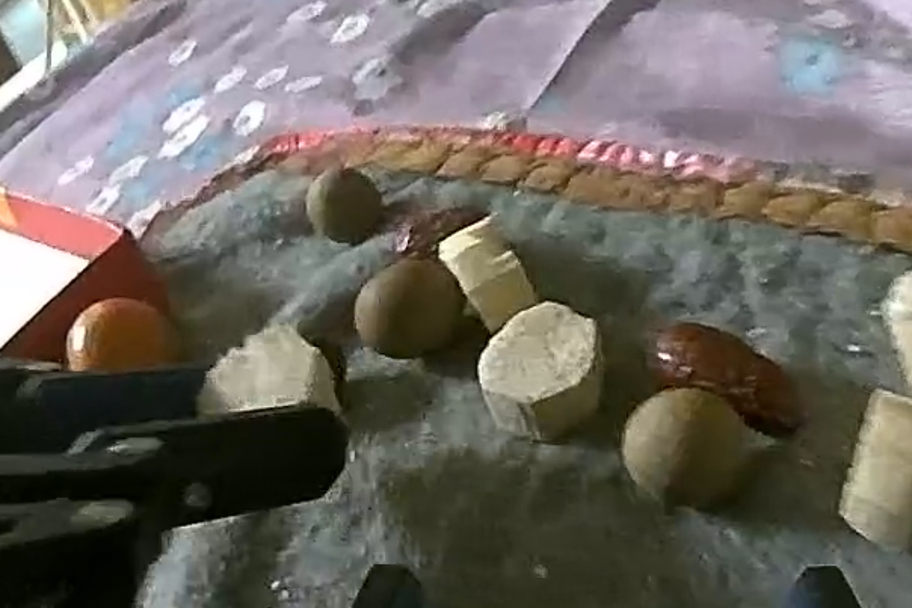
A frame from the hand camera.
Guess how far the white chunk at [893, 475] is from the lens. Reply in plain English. Roughly 152 mm.
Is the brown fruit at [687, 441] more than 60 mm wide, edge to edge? no
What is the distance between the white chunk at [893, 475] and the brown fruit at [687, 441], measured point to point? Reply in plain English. About 38 mm, straight-line.
